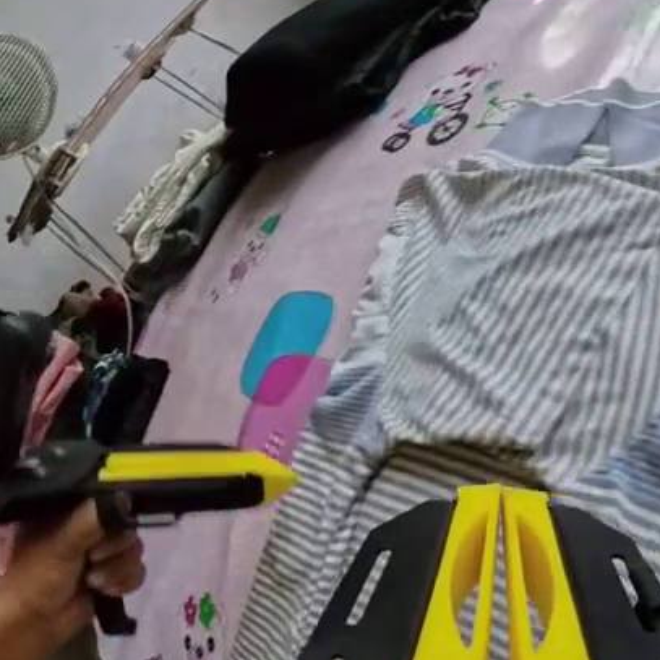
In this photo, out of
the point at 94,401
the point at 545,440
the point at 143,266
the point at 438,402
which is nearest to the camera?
the point at 545,440

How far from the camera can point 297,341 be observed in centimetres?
46.9

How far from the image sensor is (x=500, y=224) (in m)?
0.309

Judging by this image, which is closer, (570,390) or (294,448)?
(570,390)

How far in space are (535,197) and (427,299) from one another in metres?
0.105

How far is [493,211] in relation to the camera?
12.75 inches

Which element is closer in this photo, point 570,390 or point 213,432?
point 570,390

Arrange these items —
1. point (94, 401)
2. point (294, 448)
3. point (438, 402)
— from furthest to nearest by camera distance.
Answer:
1. point (94, 401)
2. point (294, 448)
3. point (438, 402)

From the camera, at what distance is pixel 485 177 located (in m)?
0.346

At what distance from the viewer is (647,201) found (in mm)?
238

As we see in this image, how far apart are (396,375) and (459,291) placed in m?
0.070

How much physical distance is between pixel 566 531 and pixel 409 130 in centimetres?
56.1

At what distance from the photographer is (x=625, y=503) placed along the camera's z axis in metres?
0.160

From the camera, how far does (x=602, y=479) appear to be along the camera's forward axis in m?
0.174

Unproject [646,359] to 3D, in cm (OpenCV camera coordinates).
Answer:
(15.3, 0.6, 19.0)

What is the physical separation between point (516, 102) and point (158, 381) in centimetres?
60.6

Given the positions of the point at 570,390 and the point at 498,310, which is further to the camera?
the point at 498,310

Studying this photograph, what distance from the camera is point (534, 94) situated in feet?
1.391

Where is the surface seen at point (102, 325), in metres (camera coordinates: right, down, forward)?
(-0.531, -0.042, 1.060)

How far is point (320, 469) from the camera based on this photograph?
325 millimetres

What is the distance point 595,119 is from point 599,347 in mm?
221

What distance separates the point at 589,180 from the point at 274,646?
38.9 cm

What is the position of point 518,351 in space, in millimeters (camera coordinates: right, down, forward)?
(104, 9, 244)
